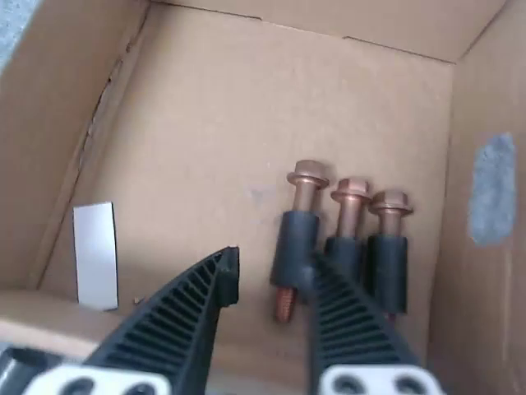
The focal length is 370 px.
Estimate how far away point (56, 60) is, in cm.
15.4
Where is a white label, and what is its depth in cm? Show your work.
Pixel: (96, 254)
Endpoints: (76, 258), (117, 255)
Apparent span = √((117 - 76)² + (258 - 255)²) = 41 px
Actual span ≈ 1.9 cm
Distance from the camera = focal length × actual span / apparent span = 370 × 1.9 / 41 = 17.1 cm
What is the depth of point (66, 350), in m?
0.10
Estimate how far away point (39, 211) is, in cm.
16.2
